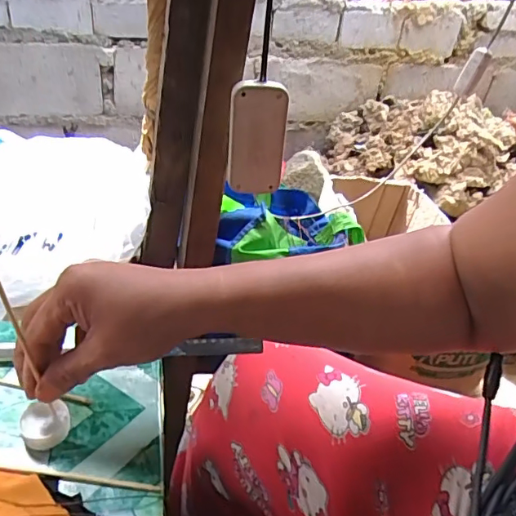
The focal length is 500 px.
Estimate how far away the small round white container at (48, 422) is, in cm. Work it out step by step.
Edge pixels: (43, 402), (43, 451)
Physical size ≈ 3.2 cm
Apparent size = 451 - 402 = 49 px
Distance = focal length × physical size / apparent size = 500 × 3.2 / 49 = 32.7 cm
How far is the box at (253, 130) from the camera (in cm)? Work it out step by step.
Edge pixels: (261, 82), (253, 194)
Physical size ≈ 11.9 cm
Apparent size = √((261 - 253)² + (194 - 82)²) = 112 px
Distance = focal length × physical size / apparent size = 500 × 11.9 / 112 = 53.1 cm
